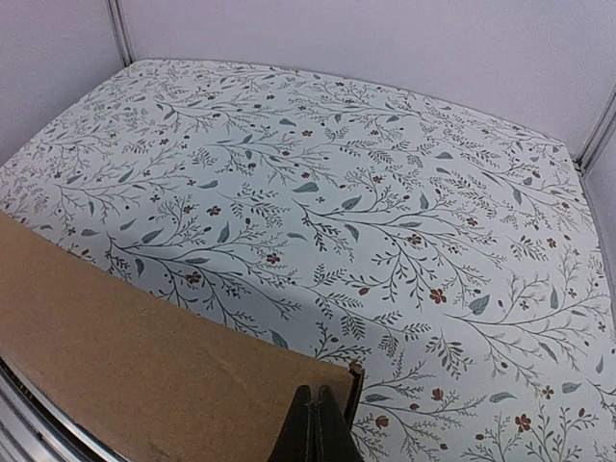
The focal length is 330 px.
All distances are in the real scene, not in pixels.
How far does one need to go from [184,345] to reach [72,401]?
52 millimetres

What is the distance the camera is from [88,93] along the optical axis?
2.134 feet

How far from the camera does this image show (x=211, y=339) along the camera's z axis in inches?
4.30

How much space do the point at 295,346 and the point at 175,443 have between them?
0.692 ft

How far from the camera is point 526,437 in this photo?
21.8cm

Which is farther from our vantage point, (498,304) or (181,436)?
(498,304)

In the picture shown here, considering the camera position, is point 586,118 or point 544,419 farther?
point 586,118

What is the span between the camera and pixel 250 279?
0.33 meters

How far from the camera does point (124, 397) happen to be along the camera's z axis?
0.09m

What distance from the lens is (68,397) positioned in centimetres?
8.8

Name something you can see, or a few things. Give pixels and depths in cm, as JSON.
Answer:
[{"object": "box", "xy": [136, 356], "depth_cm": 10.2}]

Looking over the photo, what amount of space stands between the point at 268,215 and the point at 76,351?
0.30 metres

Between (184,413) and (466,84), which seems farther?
(466,84)

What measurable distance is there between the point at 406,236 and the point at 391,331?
121 millimetres

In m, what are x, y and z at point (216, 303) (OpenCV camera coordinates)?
(-0.093, 0.075, 0.315)

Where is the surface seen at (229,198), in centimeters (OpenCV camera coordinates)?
(-10.1, -3.8, 40.7)

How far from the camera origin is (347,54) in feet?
1.97

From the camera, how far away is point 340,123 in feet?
1.71
